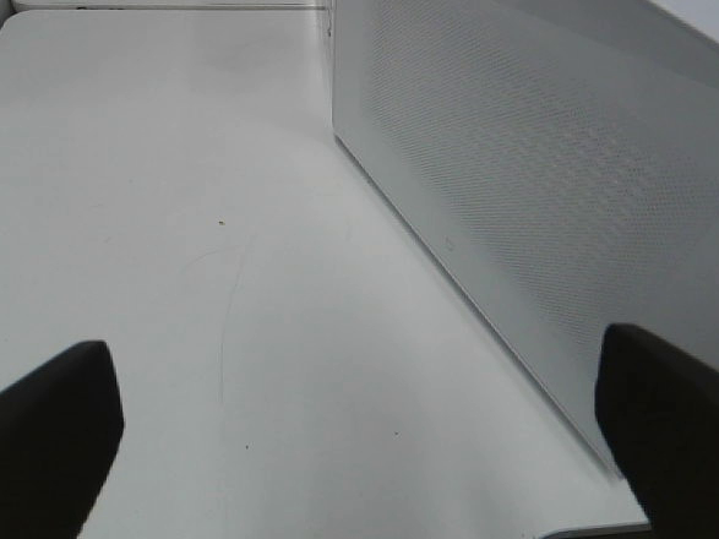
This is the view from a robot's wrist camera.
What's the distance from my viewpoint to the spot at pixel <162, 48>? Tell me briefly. Somewhere near 62.2 centimetres.
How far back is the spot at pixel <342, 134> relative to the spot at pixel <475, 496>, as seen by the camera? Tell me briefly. Something like 17.1 centimetres.
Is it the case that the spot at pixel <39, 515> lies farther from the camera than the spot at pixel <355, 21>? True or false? False
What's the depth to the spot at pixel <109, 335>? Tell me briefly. Roughly 40.9 centimetres from the viewpoint.
